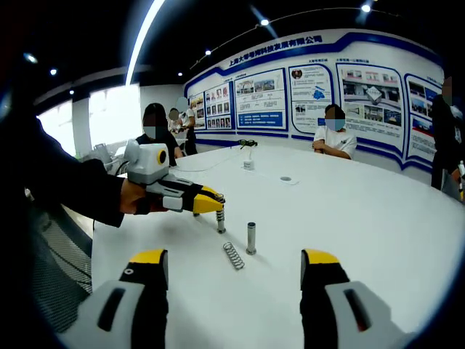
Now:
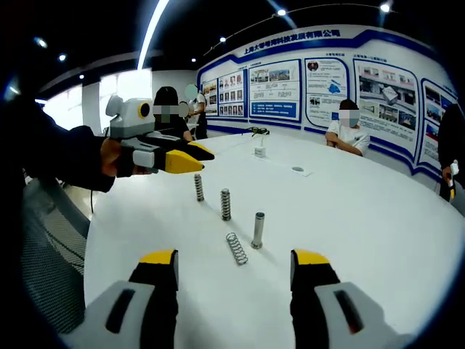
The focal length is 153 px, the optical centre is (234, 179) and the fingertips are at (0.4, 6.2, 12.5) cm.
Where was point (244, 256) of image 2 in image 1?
[241, 262]
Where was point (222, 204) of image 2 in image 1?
[217, 218]
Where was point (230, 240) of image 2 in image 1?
[227, 248]
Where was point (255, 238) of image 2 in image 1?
[249, 245]
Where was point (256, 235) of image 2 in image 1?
[249, 243]
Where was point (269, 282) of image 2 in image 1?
[266, 285]
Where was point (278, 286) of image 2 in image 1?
[275, 288]
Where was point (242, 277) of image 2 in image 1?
[240, 281]
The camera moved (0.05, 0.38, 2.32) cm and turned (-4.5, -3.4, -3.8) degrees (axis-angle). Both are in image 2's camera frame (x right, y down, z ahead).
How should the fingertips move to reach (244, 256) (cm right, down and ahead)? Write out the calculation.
Same point in image 1: (241, 262)
Lens distortion: too large to triangulate
Estimated depth ≈ 17.9 cm
Right of the camera ≈ 1.2 cm
Down from the camera ≈ 9.9 cm
From the fingertips = (right, down, depth) − fingertips = (1.2, 9.9, 17.9) − (0.4, 6.2, 12.5) = (0.8, 3.7, 5.4) cm
Between the fingers? no
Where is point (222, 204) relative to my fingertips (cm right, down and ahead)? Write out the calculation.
Same point in image 1: (217, 218)
Lens distortion: small
With the camera's turn undone = (217, 218) rotated by (4.5, 3.4, 3.8) degrees = (224, 204)
Shift in x = 224 − 222 = 2 px, too small to triangulate
Estimated depth ≈ 24.7 cm
Right of the camera = (x − centre x) × depth / focal length = (222 − 234) × 24.7 / 153 = -1.9 cm
Down from the camera = (y − centre y) × depth / focal length = (204 − 179) × 24.7 / 153 = 4.0 cm
From the fingertips = (right, down, depth) − fingertips = (-1.9, 4.0, 24.7) − (0.4, 6.2, 12.5) = (-2.3, -2.2, 12.2) cm
Between the fingers? no
